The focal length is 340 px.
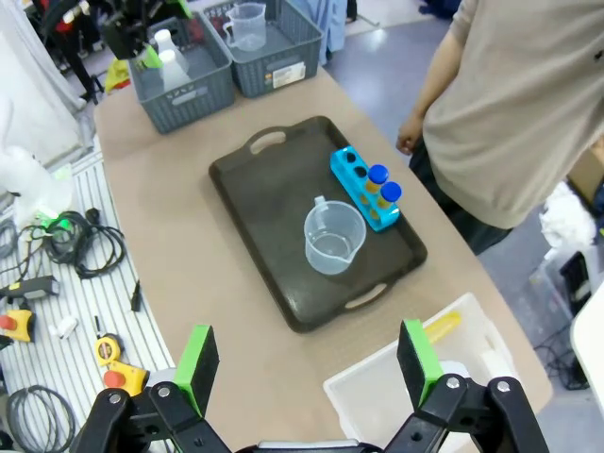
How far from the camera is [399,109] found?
1.953m

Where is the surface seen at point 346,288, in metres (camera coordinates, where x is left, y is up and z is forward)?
(-0.079, -0.099, 0.604)

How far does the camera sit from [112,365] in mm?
621

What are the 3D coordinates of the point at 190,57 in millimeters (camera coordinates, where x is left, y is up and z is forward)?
(318, 497, 846)

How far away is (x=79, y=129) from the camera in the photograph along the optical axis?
6.087 feet

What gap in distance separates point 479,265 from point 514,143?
0.248 m

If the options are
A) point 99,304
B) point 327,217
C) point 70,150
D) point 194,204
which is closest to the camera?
point 327,217

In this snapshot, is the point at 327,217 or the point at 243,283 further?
the point at 243,283

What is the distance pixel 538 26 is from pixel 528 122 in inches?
6.88

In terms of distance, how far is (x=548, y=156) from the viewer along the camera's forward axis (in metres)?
0.492

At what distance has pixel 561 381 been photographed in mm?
1301

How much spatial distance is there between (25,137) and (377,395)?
208.0 centimetres

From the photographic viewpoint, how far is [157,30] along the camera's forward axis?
0.756m

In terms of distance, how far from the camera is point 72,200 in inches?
32.37

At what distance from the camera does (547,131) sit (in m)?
0.461

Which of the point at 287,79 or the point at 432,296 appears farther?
the point at 287,79

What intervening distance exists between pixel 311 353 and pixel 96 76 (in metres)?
2.309
